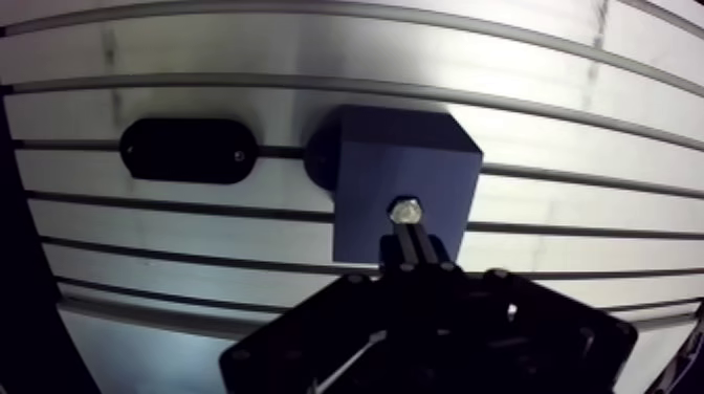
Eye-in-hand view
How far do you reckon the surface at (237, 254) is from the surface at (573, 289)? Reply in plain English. From the surface at (237, 254) to the surface at (573, 289) it is 31.8 cm.
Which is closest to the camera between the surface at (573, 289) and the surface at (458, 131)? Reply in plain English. For the surface at (573, 289) versus the surface at (458, 131), closer to the camera is the surface at (458, 131).
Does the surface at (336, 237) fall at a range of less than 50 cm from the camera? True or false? true
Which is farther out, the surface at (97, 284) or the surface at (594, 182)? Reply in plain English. Ranking the surface at (97, 284) and the surface at (594, 182) by depth, the farther comes out as the surface at (97, 284).
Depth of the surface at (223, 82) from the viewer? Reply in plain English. Looking through the camera, the surface at (223, 82) is about 25.7 cm away.
